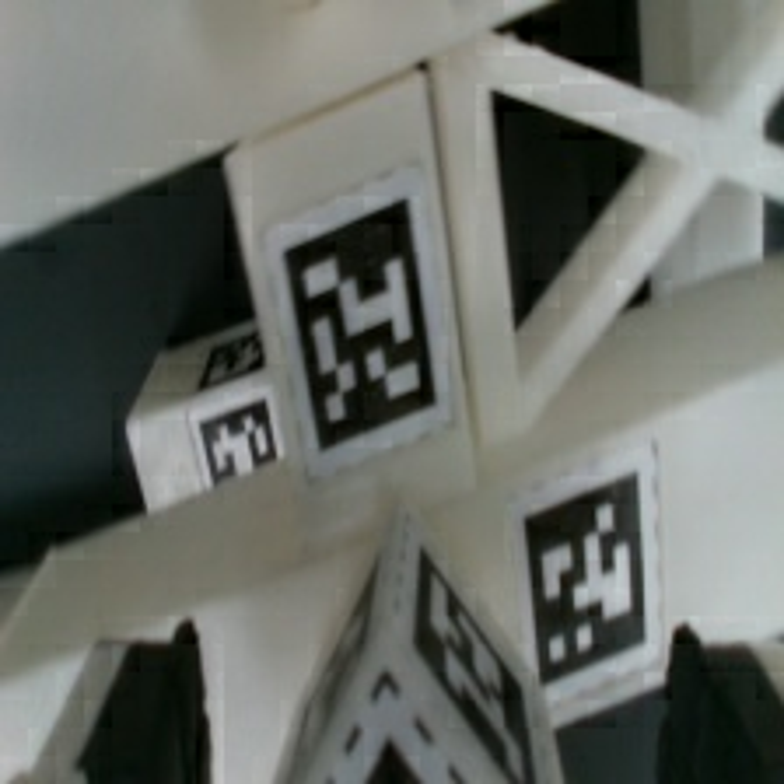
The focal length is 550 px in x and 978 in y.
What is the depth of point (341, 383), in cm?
9.0
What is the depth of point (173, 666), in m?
0.072
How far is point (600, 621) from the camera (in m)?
0.102
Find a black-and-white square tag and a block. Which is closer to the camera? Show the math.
Black-and-white square tag: pixel (362, 313), depth ≈ 8.8 cm
Block: pixel (421, 684), depth ≈ 6.2 cm
Compare the depths: 6.2 < 8.8
Answer: block
